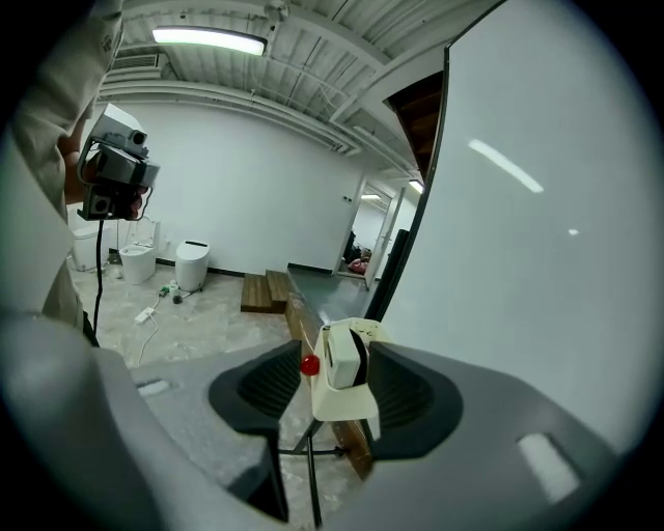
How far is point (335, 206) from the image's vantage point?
8.975ft

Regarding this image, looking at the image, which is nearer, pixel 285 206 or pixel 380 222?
pixel 285 206

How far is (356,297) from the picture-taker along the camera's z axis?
7.786 feet

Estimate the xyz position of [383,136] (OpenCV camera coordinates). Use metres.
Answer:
(0.782, -2.027, 1.986)

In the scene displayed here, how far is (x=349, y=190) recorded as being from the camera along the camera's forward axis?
2.74 metres

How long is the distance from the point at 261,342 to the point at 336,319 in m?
0.77

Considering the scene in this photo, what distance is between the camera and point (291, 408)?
80.9 centimetres

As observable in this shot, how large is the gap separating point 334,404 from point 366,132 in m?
2.56

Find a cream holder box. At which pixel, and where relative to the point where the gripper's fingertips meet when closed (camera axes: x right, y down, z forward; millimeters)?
(338, 401), offset (14, 121, 54)

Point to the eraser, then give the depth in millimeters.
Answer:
(348,359), 153 millimeters

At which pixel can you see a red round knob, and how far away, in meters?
[308,364], 0.204 meters

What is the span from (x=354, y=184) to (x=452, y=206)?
9.744ft

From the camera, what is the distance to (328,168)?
96.69 inches

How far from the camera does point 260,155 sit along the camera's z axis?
196.0 cm

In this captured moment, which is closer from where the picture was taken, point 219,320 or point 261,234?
point 219,320

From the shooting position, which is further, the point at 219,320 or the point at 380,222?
the point at 380,222

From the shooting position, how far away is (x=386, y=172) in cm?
278.3

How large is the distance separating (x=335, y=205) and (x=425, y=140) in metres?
1.75

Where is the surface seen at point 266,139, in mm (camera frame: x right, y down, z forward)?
(-1036, -1934, 1910)

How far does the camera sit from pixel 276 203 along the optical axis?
2.29 metres
